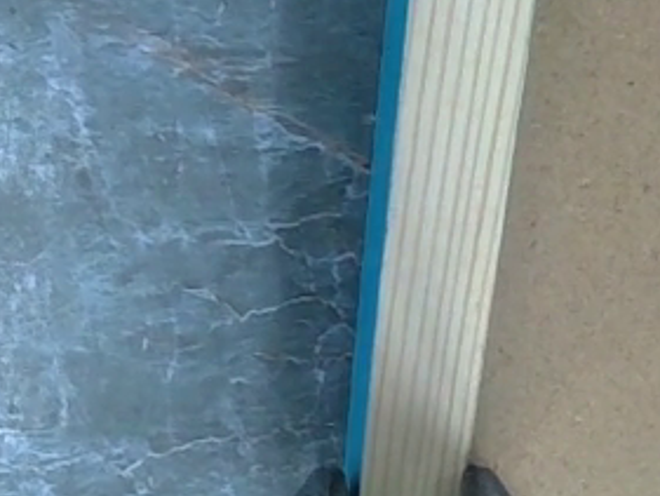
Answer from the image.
[request] At what distance from the camera does the point at column 210, row 85 appear in metres?
[reply] 0.141
[request] Please tell me the depth of the point at column 430, row 400 as seen from the camera. (Unit: metres)
[reply] 0.142
[request] Determine the distance from the point at column 71, row 255 to the point at column 616, row 490. (Unit: metres)
[reply] 0.090
[request] What depth does the camera see the point at column 531, row 198 at in metres?
[reply] 0.142
[request] distance from camera to the point at column 238, row 436 in metres?
[reply] 0.155
